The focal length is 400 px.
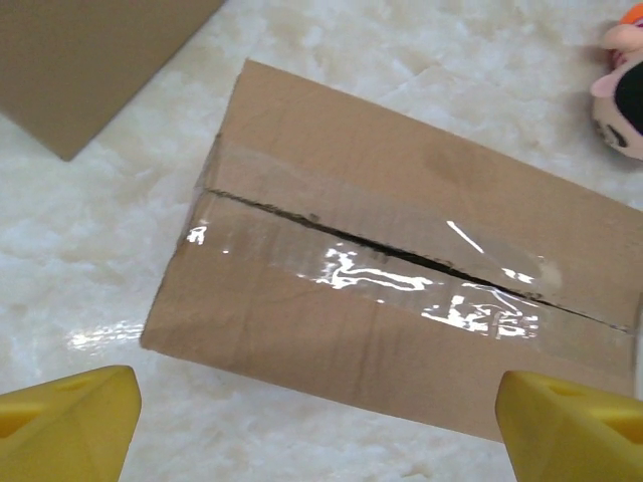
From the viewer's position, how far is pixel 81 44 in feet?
0.79

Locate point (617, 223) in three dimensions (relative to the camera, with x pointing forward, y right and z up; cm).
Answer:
(20.7, 16.1, 1.1)

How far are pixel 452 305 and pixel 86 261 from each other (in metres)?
0.27

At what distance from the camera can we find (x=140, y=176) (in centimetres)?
32.0

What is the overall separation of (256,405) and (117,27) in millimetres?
289

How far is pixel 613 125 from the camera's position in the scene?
367 mm

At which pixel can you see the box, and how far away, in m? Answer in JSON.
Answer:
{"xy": [402, 271], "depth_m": 0.179}

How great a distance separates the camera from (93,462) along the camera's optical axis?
0.08 metres

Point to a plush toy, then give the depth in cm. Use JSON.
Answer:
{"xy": [622, 90], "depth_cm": 36.0}

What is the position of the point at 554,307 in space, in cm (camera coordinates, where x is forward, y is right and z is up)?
(19.2, 11.7, -3.1)

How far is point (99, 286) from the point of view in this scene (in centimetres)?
30.4

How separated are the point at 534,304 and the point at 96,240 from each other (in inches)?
11.93

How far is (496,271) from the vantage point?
0.614 feet

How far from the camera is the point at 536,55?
416mm

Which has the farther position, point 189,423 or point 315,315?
point 189,423

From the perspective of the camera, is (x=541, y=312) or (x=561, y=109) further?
(x=561, y=109)

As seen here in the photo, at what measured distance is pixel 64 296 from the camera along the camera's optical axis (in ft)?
0.98

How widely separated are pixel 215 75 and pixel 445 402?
312mm

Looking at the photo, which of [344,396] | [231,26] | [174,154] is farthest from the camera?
[231,26]
